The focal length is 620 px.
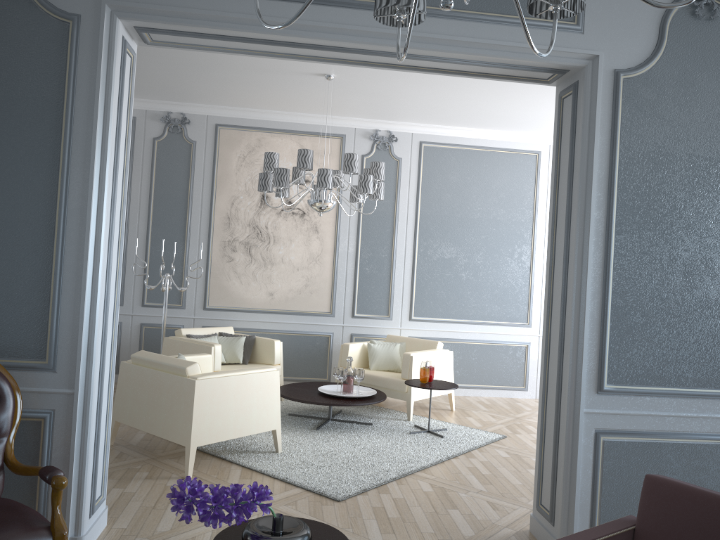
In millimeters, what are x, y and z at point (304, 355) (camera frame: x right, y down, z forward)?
(-559, 962, 6229)

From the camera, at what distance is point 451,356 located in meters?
5.67

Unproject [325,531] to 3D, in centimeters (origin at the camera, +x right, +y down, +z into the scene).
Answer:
(-11, 85, 195)

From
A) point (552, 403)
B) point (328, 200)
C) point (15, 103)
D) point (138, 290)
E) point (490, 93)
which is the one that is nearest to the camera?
point (15, 103)

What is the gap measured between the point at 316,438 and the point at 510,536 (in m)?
1.78

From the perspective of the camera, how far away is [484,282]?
254 inches

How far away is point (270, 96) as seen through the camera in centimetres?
565

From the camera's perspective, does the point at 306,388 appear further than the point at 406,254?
No

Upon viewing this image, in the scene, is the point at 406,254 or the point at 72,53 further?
the point at 406,254

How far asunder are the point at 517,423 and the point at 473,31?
3639mm

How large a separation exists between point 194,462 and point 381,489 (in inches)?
45.6

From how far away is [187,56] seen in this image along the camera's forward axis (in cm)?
468

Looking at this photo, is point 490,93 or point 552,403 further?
point 490,93

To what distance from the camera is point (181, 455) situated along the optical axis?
3.88m

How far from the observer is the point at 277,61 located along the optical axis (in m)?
4.67

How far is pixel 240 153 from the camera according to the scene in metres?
6.19

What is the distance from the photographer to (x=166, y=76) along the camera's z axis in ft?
17.2

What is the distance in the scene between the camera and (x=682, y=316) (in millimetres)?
2799

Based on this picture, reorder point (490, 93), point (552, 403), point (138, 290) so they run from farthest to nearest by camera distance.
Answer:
point (138, 290) → point (490, 93) → point (552, 403)

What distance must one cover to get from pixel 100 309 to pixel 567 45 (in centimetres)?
230

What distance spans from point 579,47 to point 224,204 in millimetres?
4134

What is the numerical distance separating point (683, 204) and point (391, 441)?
2.58 m

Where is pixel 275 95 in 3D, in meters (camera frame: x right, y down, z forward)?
(-0.76, -1.47, 5.61)
